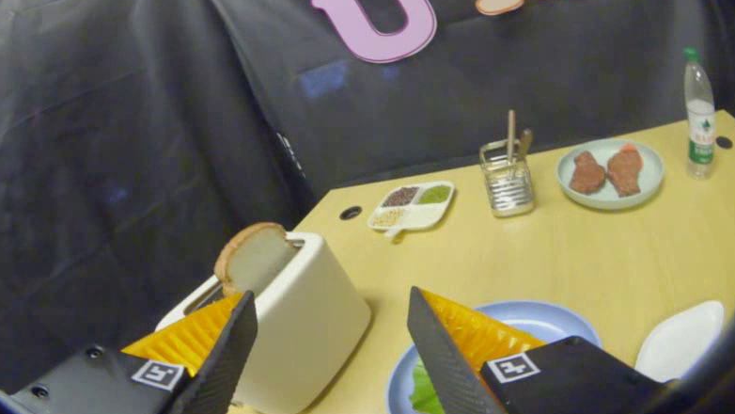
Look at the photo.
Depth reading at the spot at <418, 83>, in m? It's roughly 0.734 metres from the lens.
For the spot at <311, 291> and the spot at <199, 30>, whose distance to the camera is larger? The spot at <199, 30> is further away.
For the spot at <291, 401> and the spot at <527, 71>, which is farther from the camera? The farther one is the spot at <527, 71>.
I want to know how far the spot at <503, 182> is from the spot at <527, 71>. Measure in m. Just about 0.371 metres.
